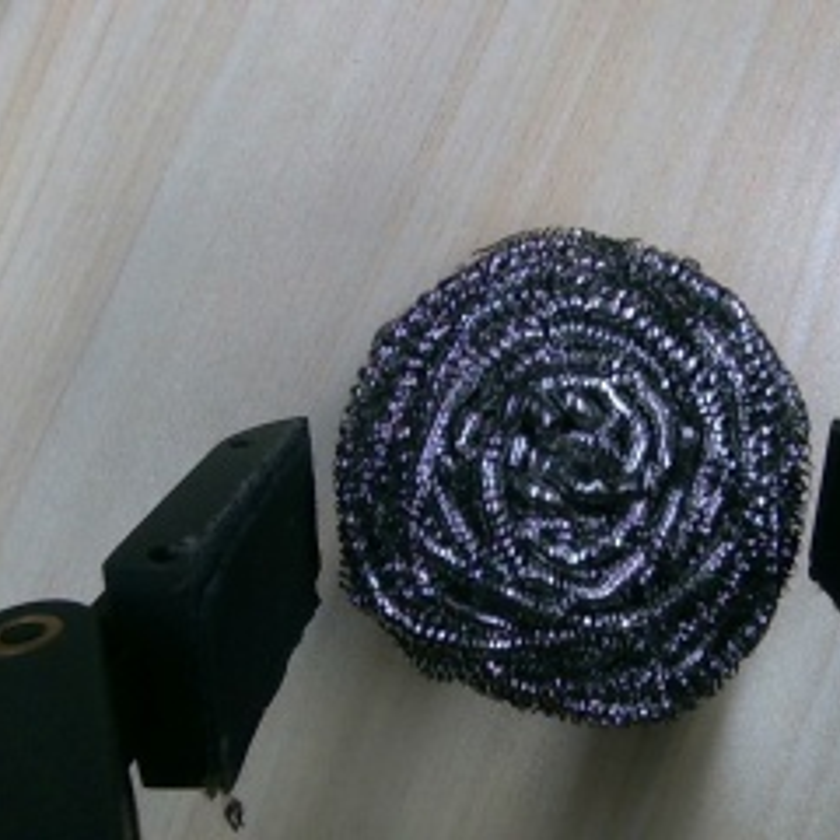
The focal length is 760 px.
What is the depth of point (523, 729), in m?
0.119
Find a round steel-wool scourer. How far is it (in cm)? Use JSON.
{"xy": [575, 446], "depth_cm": 8.3}
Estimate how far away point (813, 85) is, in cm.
12.8
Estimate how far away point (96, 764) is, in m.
0.049
